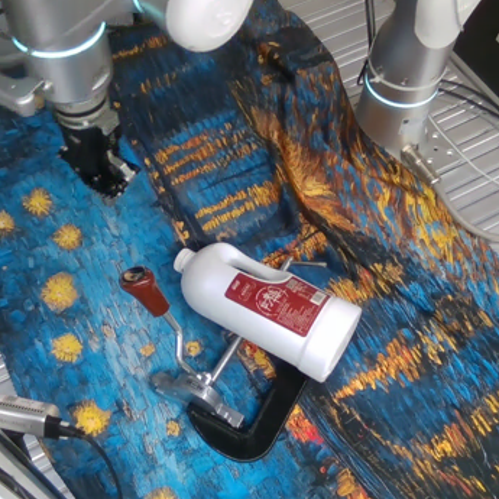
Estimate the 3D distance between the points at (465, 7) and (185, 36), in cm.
49.3
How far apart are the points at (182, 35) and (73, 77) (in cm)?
15.5
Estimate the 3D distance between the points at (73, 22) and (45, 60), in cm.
5.7
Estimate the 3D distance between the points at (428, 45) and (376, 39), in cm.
9.7
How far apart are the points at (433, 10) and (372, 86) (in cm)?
20.6
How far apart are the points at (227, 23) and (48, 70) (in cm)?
20.7
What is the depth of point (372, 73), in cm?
109.8
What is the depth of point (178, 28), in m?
0.648
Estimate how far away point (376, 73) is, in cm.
108.5
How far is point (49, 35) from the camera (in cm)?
68.5
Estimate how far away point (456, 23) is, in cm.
97.4
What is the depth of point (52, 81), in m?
0.741
